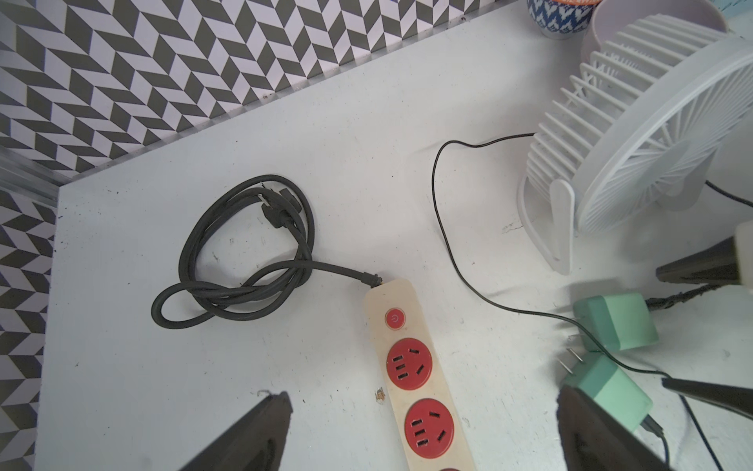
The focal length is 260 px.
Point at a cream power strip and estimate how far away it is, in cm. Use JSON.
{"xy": [435, 445], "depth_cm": 19.1}
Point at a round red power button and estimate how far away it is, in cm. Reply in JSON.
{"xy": [395, 316], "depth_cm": 22.4}
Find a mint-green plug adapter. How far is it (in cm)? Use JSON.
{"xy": [615, 318], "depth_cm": 21.7}
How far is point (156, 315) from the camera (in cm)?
24.8
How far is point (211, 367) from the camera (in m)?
0.258
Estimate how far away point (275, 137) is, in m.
0.346
